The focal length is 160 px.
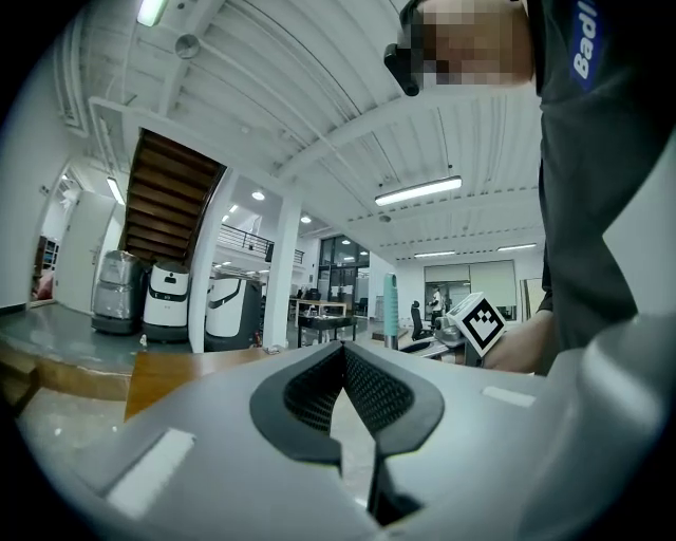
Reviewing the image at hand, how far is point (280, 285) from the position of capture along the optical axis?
6.439 feet

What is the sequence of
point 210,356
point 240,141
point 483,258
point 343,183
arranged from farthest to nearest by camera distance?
point 483,258, point 343,183, point 240,141, point 210,356

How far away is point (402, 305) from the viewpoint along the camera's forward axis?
522.3 centimetres

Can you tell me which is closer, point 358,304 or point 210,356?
point 210,356

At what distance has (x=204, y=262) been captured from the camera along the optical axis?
4.750 ft

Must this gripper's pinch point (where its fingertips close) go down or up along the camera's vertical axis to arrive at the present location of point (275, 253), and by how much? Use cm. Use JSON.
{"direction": "up", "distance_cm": 22.3}

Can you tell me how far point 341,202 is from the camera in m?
2.856

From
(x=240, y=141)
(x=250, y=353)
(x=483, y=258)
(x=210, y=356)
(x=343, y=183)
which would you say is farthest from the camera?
(x=483, y=258)

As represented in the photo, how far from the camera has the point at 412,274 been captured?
5.202m

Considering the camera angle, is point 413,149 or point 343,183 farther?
point 343,183

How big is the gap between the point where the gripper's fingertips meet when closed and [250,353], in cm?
118.5

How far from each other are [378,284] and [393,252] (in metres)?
1.240

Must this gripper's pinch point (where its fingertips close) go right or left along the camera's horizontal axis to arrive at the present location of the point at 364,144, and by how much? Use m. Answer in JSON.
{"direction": "right", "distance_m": 0.276}

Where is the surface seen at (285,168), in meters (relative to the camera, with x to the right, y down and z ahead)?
(-0.735, -1.299, 1.892)

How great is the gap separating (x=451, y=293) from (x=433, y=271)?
0.936 metres

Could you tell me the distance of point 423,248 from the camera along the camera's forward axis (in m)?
4.536

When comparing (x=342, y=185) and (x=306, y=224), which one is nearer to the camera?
(x=342, y=185)

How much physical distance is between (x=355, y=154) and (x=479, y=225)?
3360mm

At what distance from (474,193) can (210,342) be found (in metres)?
4.445

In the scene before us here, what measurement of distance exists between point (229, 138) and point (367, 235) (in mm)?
3472

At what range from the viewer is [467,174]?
5.700 ft

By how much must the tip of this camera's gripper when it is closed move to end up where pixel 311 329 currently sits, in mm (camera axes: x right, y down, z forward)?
(-451, 907, 2175)

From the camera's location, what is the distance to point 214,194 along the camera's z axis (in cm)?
213.0

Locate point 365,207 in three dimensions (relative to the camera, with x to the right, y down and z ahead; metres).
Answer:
(0.490, -1.118, 2.971)

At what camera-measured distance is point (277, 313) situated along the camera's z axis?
6.177 ft

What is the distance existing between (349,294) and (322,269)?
51.38 inches

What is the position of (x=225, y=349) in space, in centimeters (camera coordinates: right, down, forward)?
(-144.9, 105.9, 162.4)
